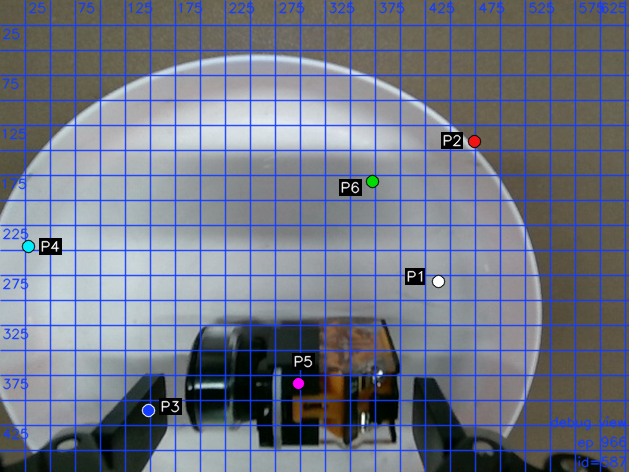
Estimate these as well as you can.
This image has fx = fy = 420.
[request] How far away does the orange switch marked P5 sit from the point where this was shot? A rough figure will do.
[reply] About 0.13m.
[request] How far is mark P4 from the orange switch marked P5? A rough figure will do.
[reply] About 0.10m.
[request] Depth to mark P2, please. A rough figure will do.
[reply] About 0.15m.
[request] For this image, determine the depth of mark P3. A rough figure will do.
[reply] About 0.14m.
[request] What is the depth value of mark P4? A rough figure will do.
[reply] About 0.14m.
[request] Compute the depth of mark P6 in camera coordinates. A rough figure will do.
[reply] About 0.15m.
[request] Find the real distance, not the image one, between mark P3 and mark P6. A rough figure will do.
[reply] About 0.11m.
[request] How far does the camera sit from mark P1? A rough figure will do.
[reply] About 0.16m.
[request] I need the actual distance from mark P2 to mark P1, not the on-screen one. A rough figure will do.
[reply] About 0.05m.
